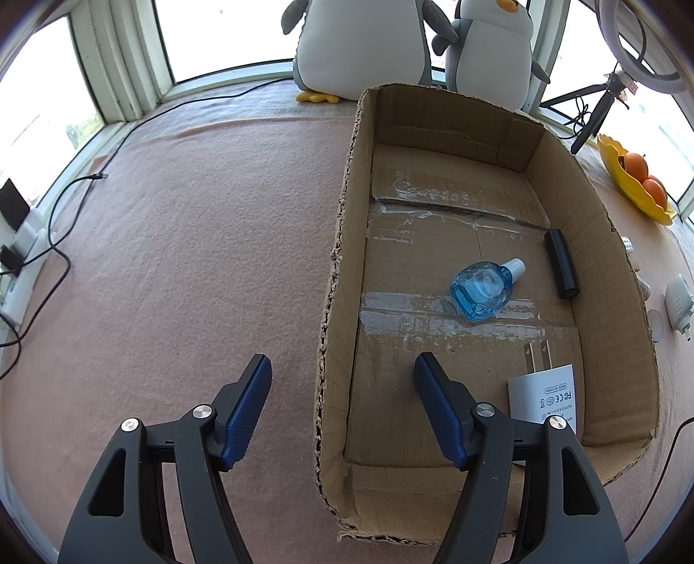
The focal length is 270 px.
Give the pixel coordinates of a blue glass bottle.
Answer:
(484,289)

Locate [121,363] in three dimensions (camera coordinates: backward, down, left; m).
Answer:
(-0.124, 0.048, 0.143)

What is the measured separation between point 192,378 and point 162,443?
2.69 inches

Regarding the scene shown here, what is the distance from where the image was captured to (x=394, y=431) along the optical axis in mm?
109

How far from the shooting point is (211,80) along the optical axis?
324 millimetres

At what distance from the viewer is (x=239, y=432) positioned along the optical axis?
2.91 inches

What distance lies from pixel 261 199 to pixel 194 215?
56 mm

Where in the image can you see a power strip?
(26, 260)

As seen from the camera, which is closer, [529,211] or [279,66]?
[529,211]

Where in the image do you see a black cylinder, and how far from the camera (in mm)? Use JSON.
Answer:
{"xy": [562, 269], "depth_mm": 137}

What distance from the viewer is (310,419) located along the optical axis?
116 millimetres

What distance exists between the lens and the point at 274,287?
0.149 metres

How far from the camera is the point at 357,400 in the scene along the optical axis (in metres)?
0.116

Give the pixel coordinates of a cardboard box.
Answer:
[347,226]

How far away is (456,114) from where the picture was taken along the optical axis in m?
0.174

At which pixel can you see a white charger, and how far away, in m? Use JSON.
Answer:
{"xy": [547, 397], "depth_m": 0.089}

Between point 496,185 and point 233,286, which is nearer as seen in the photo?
point 233,286

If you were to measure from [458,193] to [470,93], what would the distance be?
219mm

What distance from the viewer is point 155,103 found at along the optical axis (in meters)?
0.320

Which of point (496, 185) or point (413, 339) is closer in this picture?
point (413, 339)

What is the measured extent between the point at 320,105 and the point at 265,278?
0.245 meters

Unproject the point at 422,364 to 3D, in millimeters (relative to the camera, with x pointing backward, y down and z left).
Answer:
(-105, 31, -34)
